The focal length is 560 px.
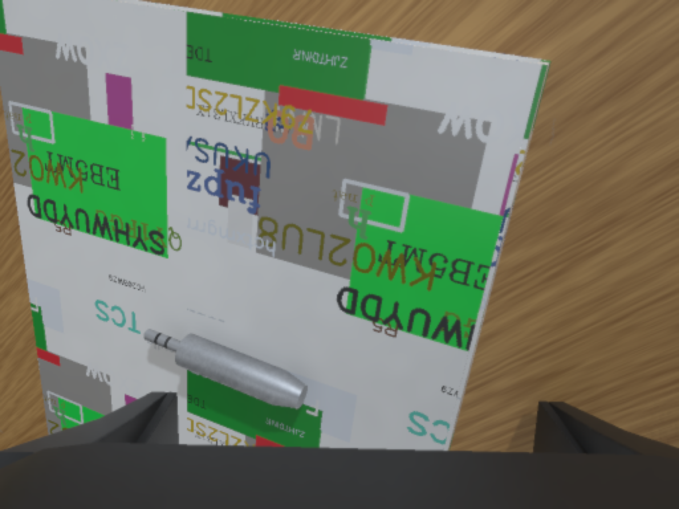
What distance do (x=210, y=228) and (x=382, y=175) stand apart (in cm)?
5.1

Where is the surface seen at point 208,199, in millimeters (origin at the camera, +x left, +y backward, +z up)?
(34, -146, 14)

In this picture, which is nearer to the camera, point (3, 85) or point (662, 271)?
point (662, 271)

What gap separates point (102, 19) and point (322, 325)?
0.311ft

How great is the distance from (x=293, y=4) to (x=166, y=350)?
0.350 ft

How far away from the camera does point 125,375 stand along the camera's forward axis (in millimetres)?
184

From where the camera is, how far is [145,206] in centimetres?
15.5

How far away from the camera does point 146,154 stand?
5.84 inches

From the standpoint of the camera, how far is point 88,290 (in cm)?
17.6

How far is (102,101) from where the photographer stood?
0.484ft

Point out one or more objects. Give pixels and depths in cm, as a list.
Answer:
- book [259, 214]: 14.2 cm
- plug [234, 369]: 15.2 cm

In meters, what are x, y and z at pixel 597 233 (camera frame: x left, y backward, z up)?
(-0.059, -0.128, 0.005)

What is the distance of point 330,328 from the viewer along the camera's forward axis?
0.478 ft

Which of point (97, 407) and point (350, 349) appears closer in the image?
point (350, 349)

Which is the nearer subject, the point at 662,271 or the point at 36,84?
the point at 662,271

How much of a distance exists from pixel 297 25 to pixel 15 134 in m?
0.092

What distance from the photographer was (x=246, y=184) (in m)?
0.140

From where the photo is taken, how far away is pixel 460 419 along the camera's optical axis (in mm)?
160
